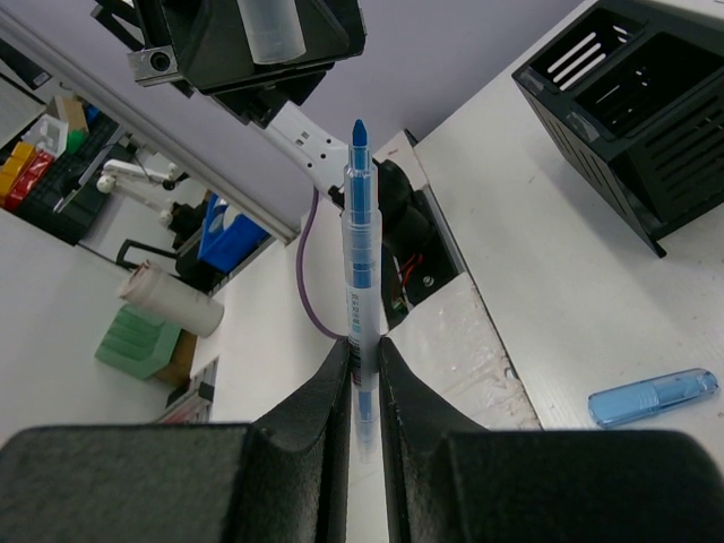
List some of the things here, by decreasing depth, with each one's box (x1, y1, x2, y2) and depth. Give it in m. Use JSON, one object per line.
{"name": "cardboard box", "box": [49, 96, 88, 133], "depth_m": 3.225}
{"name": "red plastic bin", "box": [5, 152, 54, 212], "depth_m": 2.847}
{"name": "black plastic crate", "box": [16, 113, 119, 245], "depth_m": 2.749}
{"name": "blue plastic bin", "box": [199, 195, 267, 274], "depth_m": 1.133}
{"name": "white cylindrical container", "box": [117, 261, 224, 337], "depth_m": 0.822}
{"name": "black plastic crate", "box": [514, 0, 724, 257], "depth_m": 0.368}
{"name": "translucent plastic tube", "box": [588, 369, 718, 428], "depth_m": 0.332}

